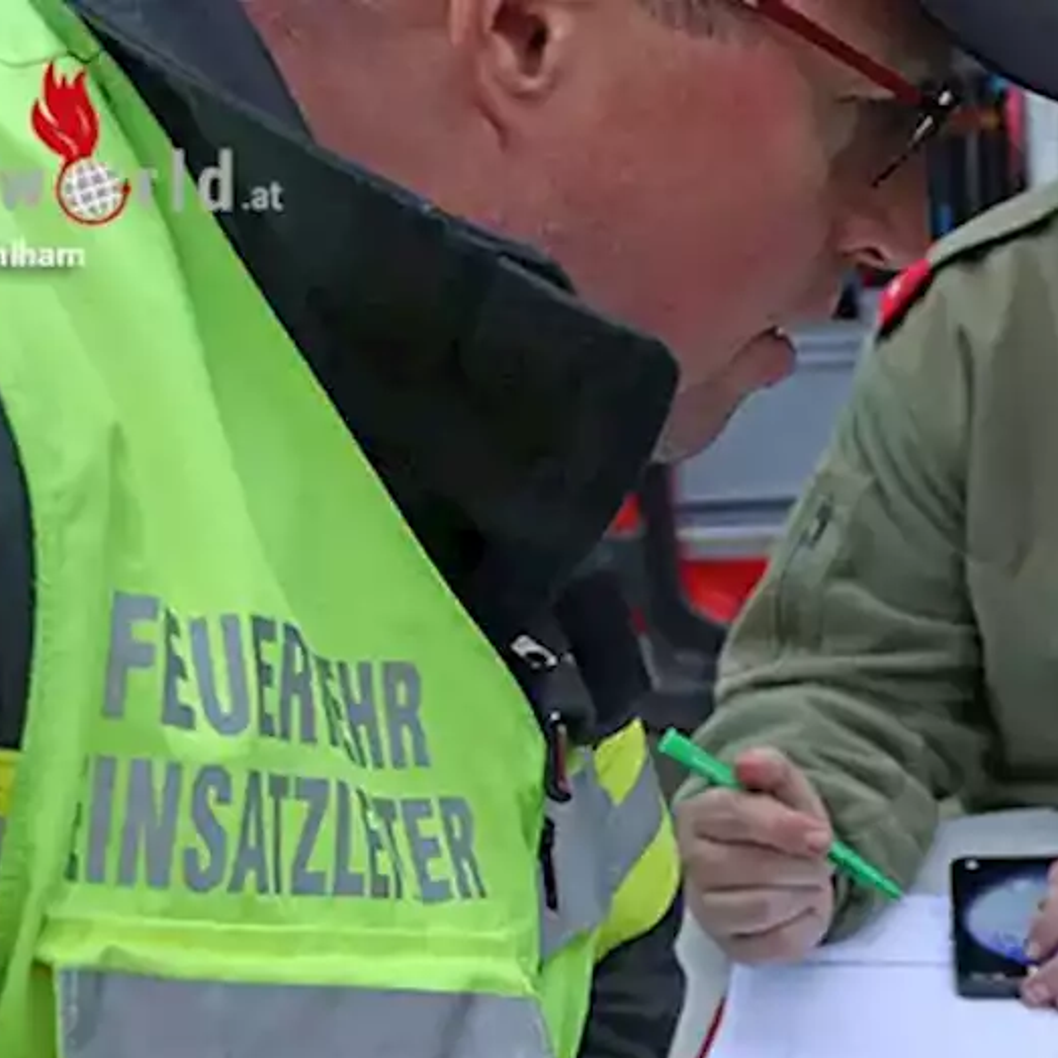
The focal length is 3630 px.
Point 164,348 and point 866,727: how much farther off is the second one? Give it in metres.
around 0.73 m

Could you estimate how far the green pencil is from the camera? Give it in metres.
around 1.77 m

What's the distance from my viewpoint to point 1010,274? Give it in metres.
around 1.95 m

